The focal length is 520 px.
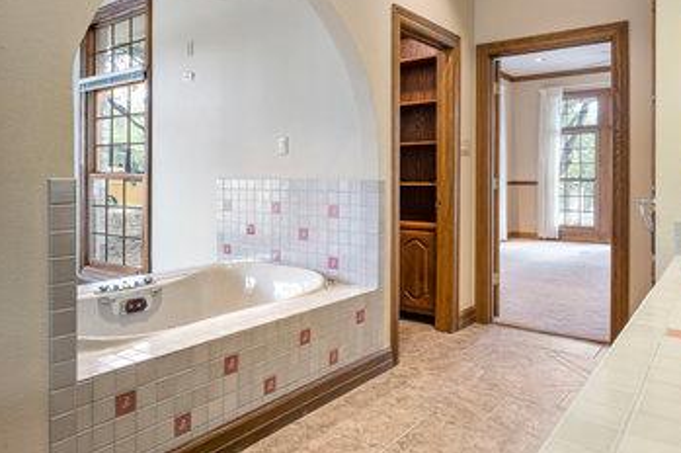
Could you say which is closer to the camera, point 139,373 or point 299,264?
point 139,373

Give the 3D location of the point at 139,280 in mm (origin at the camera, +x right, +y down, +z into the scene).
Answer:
(-1091, 281, 2772)

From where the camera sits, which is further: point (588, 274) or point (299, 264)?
point (588, 274)

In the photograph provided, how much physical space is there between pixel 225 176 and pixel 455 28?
6.58ft

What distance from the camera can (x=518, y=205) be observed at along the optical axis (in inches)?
393

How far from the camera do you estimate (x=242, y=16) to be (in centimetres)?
373

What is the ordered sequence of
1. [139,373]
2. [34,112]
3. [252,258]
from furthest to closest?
[252,258] > [139,373] > [34,112]

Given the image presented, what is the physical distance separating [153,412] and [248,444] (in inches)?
20.8

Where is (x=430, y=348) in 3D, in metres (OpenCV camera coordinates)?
(0.57, 0.79, 3.58)

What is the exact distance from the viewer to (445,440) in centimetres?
238

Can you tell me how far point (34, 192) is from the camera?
149 cm

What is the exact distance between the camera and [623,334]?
117 cm

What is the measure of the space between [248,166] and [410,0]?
1.58 metres

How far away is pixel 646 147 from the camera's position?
340cm

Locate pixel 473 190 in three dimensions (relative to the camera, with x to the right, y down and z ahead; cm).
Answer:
(100, -29, 409)

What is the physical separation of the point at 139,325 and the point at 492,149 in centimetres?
287

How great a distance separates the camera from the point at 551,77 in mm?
9350

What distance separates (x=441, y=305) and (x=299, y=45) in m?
2.12

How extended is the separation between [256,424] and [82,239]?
12.4 ft

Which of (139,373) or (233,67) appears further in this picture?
(233,67)

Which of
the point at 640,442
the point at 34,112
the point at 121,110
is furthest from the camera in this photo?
the point at 121,110

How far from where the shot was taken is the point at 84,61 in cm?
506

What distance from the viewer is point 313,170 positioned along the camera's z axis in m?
3.39
